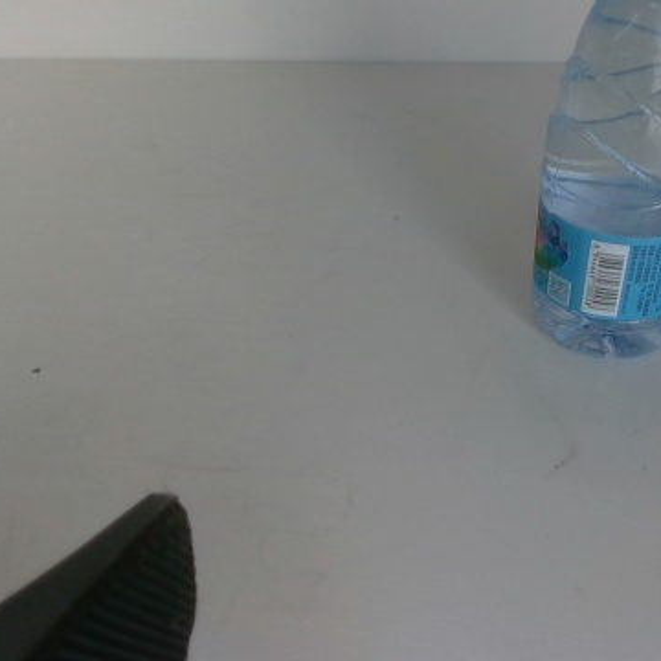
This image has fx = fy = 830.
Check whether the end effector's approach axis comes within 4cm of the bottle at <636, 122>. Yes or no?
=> no
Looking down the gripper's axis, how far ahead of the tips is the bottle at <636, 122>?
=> 194mm
